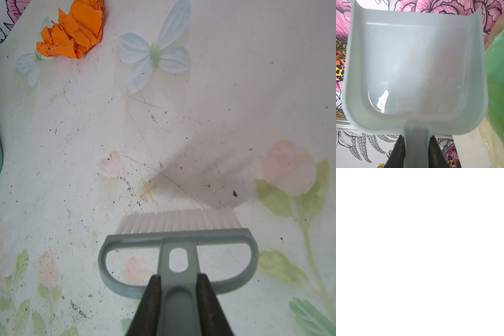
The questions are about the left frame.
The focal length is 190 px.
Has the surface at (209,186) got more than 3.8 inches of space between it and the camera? yes
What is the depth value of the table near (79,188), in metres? 0.268 metres
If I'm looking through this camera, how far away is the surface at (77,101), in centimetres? 28.9 centimetres
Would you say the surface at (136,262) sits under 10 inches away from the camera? yes
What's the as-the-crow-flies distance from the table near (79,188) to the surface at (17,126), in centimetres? 18.9 centimetres
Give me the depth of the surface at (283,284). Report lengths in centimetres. 14.9 centimetres
